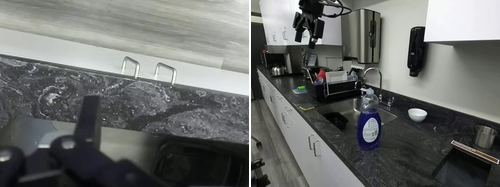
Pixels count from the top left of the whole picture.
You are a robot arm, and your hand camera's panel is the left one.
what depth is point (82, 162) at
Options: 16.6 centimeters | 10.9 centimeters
10.9 centimeters
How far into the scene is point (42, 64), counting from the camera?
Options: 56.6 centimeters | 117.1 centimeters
56.6 centimeters
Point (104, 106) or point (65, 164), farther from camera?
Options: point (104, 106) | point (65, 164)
point (104, 106)
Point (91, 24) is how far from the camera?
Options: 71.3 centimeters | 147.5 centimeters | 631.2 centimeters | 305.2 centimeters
147.5 centimeters
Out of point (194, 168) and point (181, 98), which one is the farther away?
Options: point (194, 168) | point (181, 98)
point (194, 168)
